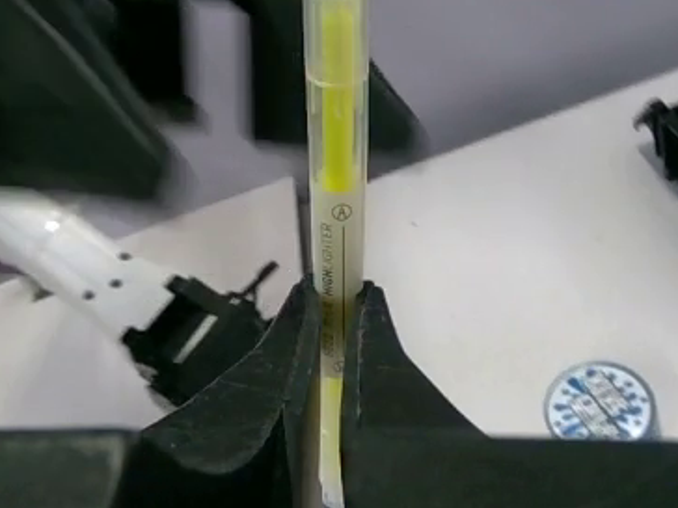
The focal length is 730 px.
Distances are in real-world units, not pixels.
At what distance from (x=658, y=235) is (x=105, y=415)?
501mm

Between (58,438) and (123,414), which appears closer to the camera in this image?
(58,438)

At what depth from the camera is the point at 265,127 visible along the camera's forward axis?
25.2cm

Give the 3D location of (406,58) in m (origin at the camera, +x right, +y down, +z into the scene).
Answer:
(0.068, -0.194, 0.713)

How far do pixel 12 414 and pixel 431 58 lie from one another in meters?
0.54

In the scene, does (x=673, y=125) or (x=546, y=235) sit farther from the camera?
(x=546, y=235)

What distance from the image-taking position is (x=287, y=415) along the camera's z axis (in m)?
0.08

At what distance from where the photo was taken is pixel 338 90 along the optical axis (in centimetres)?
10.8

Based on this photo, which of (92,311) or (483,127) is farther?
(483,127)

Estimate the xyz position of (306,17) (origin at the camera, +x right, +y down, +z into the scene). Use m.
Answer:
(-0.005, -0.034, 0.104)

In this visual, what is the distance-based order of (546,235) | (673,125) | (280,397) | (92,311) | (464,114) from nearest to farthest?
(280,397) → (92,311) → (673,125) → (546,235) → (464,114)

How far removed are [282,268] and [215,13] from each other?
0.25 metres

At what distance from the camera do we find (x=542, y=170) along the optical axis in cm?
67.2

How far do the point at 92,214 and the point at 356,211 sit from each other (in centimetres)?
75.0

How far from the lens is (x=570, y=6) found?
2.260 ft

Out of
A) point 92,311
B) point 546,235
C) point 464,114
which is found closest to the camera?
point 92,311

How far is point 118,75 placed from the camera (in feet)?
0.52

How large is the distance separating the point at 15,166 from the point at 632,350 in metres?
0.46

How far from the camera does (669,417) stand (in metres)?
0.47

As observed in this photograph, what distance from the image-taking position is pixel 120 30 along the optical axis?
0.24 m

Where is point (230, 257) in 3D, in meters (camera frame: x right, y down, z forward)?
(-0.110, 0.003, 0.750)

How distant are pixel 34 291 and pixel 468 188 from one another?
1.654 feet

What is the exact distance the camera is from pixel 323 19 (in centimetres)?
10.2
